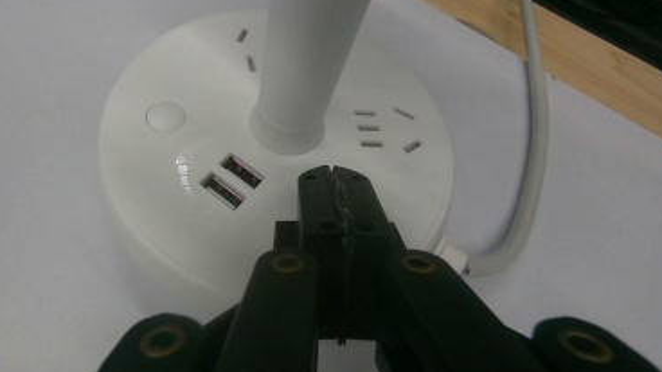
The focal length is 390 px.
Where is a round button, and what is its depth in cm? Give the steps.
Pixel: (166, 114)
Edges: (146, 117), (186, 117)
Apparent size = 186 - 146 = 40 px
Real size ≈ 1.2 cm
Depth = focal length · real size / apparent size = 390 · 1.2 / 40 = 11.7 cm
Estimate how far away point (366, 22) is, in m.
0.208
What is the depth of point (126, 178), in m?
0.111
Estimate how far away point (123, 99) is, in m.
0.123
